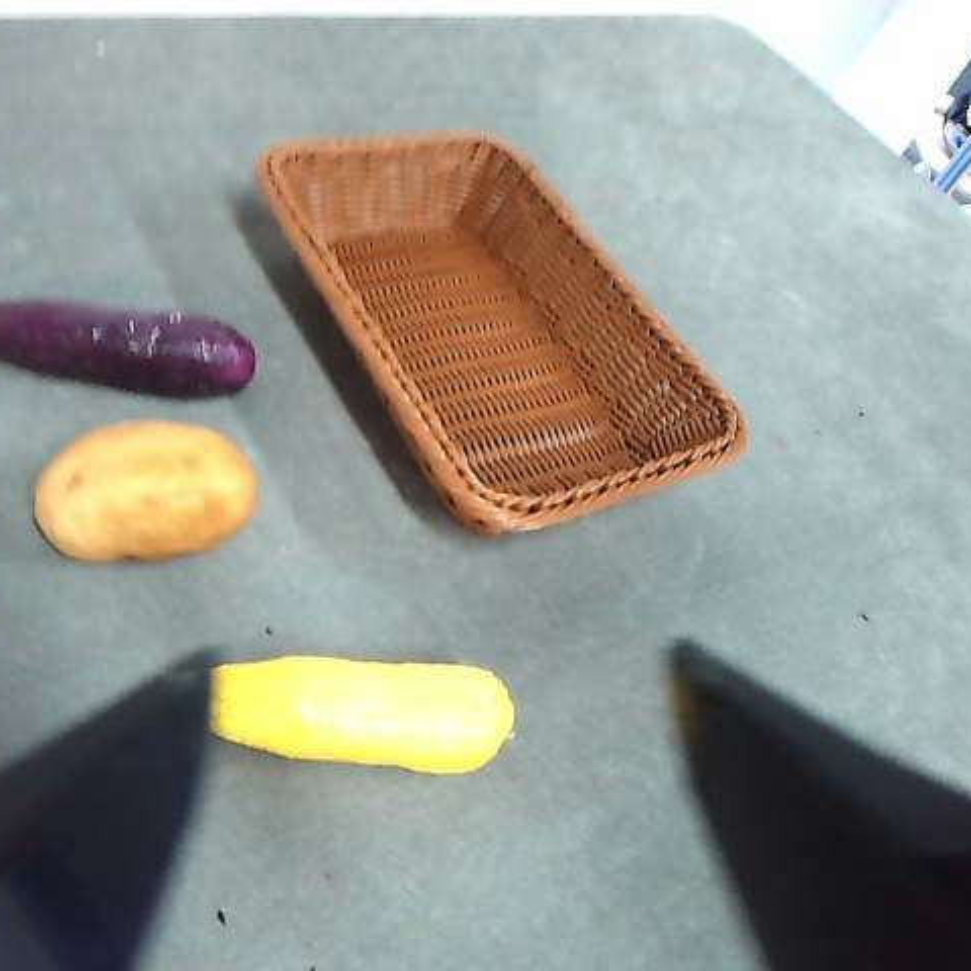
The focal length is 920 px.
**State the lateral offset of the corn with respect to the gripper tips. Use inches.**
left: 1.3 inches

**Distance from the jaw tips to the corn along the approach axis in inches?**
around 7.8 inches

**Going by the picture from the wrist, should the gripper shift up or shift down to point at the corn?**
down

